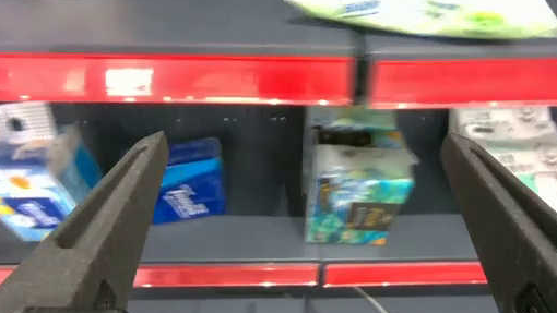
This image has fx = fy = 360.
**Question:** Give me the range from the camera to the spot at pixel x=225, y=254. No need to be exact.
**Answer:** The depth is 0.62m.

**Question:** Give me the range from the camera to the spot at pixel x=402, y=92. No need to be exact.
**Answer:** The depth is 0.30m.

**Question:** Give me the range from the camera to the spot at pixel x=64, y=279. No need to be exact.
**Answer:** The depth is 0.07m.

